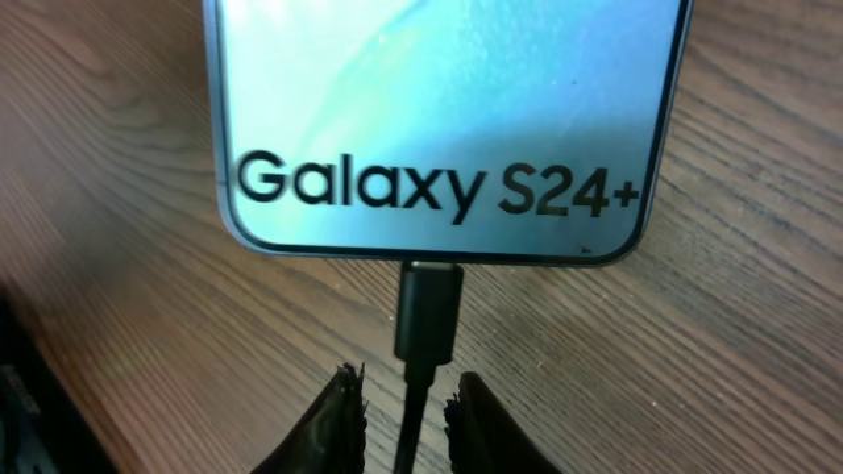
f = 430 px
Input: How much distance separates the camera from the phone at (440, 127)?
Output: 5.6 centimeters.
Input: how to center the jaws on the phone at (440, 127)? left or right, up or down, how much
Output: Right 0.3 centimeters / up 6.1 centimeters.
